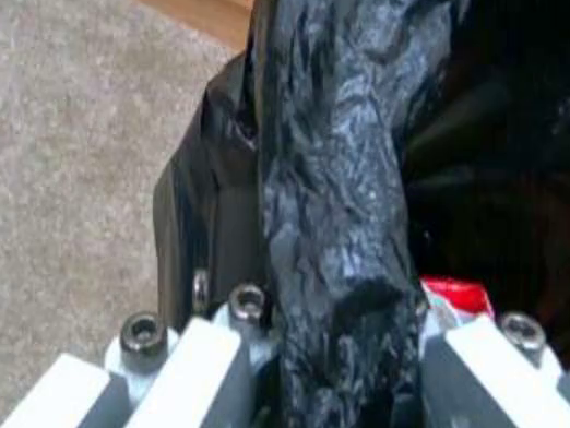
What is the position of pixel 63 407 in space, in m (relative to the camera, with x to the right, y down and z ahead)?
(-0.033, 0.022, 0.079)

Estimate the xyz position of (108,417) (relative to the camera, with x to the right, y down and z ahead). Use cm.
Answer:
(-2.8, 2.4, 8.4)

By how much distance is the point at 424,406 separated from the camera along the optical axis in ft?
0.323

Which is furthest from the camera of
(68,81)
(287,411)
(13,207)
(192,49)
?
(192,49)

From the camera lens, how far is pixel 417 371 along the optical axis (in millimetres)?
98

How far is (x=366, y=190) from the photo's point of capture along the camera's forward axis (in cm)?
9.9

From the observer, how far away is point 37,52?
0.536 meters

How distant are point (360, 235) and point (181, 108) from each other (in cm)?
50.1

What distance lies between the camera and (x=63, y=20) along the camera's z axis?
56.9cm

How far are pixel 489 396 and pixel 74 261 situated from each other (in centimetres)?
42.7

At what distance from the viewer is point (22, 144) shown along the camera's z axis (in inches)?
18.92

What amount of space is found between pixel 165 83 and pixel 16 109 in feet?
0.516

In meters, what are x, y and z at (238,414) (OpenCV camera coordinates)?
(-0.008, 0.025, 0.092)

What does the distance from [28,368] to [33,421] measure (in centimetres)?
36.6

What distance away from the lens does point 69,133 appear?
507 millimetres

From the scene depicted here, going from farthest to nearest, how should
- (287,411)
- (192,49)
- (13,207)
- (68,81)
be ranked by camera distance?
(192,49) → (68,81) → (13,207) → (287,411)

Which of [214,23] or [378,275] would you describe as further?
[214,23]

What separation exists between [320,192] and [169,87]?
51.4cm

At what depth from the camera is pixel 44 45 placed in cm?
54.3

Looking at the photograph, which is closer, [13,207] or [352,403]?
[352,403]

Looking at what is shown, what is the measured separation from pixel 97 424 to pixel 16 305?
1.260 ft

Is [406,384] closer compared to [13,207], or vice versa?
[406,384]

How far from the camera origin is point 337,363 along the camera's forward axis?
0.092 m
